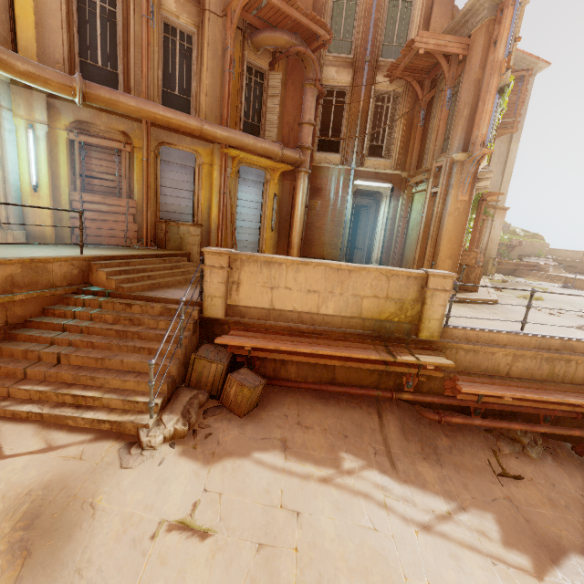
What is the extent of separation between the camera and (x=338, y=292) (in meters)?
6.36

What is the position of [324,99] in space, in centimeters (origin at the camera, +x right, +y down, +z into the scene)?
(169, -1000, 1520)

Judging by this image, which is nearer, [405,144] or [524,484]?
[524,484]

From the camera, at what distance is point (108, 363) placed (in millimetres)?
5285

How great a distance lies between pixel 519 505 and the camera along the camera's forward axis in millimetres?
5215

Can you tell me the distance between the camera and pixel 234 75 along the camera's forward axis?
10.3 m

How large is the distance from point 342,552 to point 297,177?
463 inches

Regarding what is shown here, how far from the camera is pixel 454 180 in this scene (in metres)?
9.60

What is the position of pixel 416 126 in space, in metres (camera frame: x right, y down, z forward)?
(5.19, -6.89, 12.16)

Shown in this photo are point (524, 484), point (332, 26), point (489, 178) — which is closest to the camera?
point (524, 484)

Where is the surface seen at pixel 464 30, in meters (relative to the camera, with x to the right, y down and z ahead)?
(5.77, -8.76, 9.79)

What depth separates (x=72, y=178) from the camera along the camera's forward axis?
8.52 metres

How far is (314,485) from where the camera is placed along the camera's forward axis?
14.8 feet

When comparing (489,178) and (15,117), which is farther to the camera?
(489,178)

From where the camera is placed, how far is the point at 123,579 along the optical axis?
3.02 m

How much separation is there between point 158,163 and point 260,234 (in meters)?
4.72

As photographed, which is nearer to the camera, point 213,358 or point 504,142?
point 213,358

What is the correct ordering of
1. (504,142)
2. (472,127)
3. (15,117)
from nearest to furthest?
(15,117) → (472,127) → (504,142)

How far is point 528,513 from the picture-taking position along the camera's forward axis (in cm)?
511

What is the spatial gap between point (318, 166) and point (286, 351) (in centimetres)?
938

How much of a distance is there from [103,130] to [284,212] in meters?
6.96

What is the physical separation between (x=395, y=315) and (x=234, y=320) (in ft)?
11.6

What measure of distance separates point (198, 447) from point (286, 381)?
2401 millimetres
